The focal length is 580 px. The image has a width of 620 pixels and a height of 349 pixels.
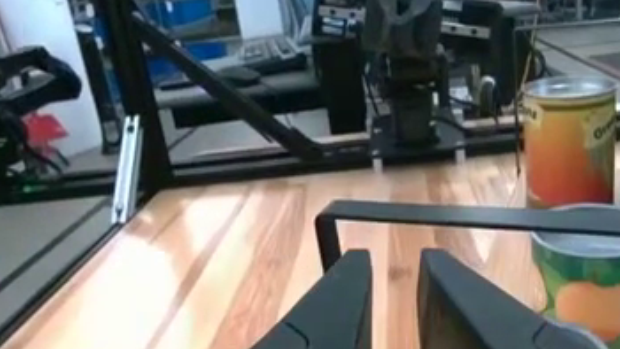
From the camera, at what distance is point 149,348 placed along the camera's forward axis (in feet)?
1.410

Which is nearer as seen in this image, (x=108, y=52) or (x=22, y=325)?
(x=22, y=325)

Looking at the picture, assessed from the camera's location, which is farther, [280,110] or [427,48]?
[280,110]

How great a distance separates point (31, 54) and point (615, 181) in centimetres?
93.2

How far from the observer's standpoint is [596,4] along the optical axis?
146.96 inches

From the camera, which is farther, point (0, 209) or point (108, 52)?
point (0, 209)

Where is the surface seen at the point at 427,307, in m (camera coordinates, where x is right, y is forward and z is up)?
(0.019, 0.093, -0.022)

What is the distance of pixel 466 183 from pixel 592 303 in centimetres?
37.3

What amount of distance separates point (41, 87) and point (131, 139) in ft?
1.115

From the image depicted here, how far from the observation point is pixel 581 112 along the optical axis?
0.398 metres

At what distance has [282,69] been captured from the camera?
132.1 cm

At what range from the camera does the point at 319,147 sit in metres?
0.789

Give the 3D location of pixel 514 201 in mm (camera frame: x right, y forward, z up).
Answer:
(210, 576, -27)

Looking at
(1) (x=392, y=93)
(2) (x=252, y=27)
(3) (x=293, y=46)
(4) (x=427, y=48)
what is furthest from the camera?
(2) (x=252, y=27)

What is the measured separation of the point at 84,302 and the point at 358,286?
1.591 ft

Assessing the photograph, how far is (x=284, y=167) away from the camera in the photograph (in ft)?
2.597

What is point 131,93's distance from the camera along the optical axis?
2.556 ft

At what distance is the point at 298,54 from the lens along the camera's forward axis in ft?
4.360

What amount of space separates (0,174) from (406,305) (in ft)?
2.386

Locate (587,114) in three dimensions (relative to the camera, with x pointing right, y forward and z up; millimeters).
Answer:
(198, 398, 43)

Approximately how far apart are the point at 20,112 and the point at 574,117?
83.6 cm

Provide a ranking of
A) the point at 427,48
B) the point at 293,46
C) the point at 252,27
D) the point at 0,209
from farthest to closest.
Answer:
1. the point at 252,27
2. the point at 293,46
3. the point at 0,209
4. the point at 427,48

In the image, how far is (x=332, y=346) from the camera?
0.068 meters
